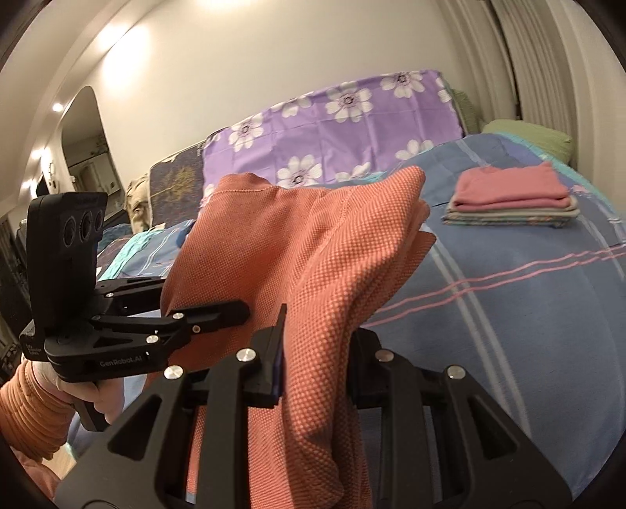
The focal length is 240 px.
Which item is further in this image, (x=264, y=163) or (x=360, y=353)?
(x=264, y=163)

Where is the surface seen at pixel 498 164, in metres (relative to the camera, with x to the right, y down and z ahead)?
(0.552, -0.258, 0.541)

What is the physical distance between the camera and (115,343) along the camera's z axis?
0.258ft

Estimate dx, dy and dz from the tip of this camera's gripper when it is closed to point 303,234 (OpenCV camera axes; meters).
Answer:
(-0.008, -0.047, 0.026)

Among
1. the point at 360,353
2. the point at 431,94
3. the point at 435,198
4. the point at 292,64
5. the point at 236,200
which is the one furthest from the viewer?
the point at 292,64

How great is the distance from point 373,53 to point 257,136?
87.8cm

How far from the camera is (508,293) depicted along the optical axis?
0.197 metres

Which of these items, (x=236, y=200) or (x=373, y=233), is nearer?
(x=373, y=233)

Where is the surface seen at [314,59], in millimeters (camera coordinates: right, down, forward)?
(0, -1139, 1127)

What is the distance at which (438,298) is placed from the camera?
0.762ft

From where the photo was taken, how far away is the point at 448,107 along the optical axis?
38.60 inches

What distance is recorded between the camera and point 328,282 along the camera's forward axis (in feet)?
0.297

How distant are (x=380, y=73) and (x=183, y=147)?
54.22 inches

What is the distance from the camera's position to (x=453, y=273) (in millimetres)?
250

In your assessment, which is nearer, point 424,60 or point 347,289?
point 347,289

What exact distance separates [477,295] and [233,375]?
0.249 meters

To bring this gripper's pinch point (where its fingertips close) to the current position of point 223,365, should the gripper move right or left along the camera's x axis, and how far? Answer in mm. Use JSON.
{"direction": "left", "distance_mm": 31}

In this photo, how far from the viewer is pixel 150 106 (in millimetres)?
1308

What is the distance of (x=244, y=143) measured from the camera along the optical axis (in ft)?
4.096

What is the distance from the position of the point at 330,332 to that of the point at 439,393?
4.4 cm

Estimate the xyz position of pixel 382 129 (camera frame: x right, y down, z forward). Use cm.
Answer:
(34.0, -60.9, 108.2)

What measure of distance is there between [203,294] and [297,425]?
9.2 centimetres

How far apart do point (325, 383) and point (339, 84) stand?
1414mm

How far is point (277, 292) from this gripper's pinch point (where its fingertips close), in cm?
2.9

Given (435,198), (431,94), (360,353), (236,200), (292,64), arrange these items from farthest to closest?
(292,64), (431,94), (435,198), (236,200), (360,353)

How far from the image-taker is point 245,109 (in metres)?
1.281

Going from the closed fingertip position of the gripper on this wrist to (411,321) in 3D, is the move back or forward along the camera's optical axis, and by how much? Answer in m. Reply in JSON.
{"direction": "forward", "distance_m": 0.095}
